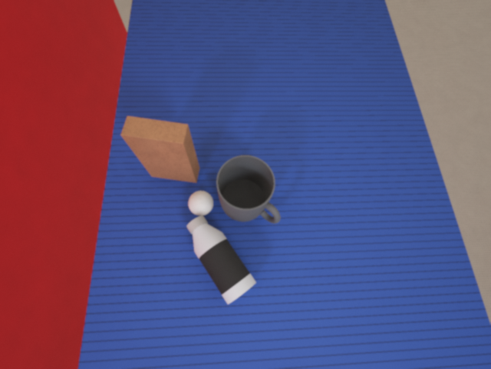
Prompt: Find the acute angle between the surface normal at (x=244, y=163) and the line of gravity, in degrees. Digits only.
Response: 89

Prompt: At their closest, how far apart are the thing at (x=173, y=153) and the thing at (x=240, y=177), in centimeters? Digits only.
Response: 4.4

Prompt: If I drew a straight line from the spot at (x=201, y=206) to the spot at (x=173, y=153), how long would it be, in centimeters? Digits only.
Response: 9.5

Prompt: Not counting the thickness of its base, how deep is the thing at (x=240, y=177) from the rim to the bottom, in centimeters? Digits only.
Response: 8.4

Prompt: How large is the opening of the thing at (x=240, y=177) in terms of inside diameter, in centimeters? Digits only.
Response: 7.9

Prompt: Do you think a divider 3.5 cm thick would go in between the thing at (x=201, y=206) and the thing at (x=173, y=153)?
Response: No

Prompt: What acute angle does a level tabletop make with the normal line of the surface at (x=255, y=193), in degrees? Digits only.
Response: 90

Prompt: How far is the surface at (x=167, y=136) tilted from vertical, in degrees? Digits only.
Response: 89

